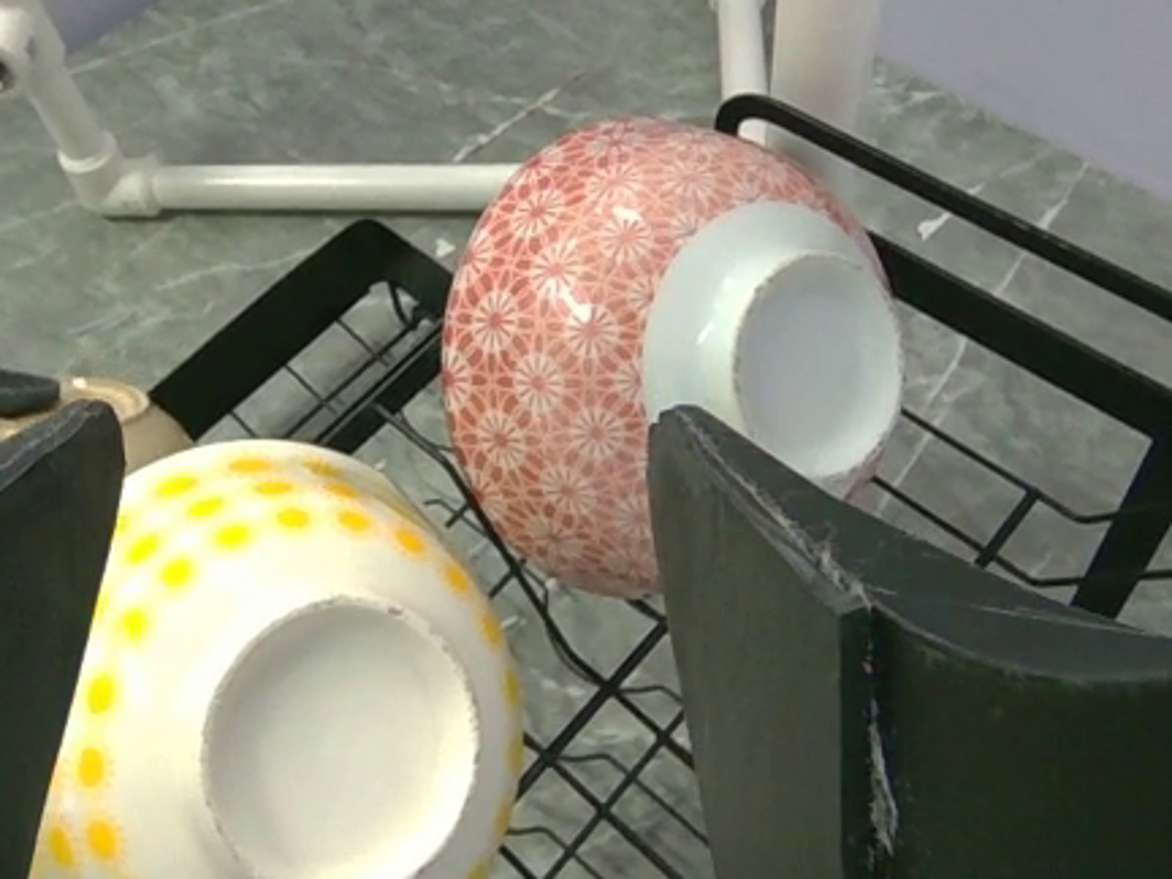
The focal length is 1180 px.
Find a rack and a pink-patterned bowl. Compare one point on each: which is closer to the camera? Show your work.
Rack: pixel (316, 370), depth ≈ 60.3 cm
Pink-patterned bowl: pixel (633, 302), depth ≈ 23.7 cm
Compare the depths: 23.7 < 60.3
Closer: pink-patterned bowl
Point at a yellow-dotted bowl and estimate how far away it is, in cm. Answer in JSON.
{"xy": [283, 790], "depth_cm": 20.4}
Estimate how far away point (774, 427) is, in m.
0.23
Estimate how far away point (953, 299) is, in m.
0.29
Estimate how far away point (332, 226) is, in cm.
66.9
